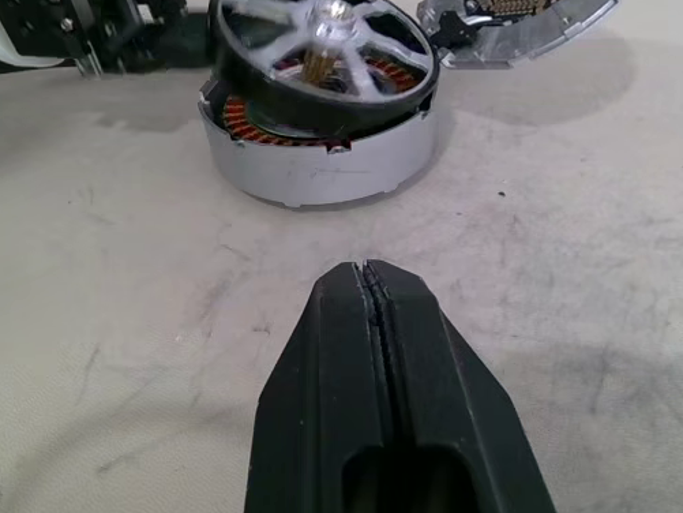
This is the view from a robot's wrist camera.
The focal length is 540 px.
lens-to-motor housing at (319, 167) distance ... 6.8 inches
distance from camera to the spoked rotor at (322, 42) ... 6.8 inches
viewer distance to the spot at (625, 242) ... 6.8 inches
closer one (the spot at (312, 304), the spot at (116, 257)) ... The spot at (312, 304)
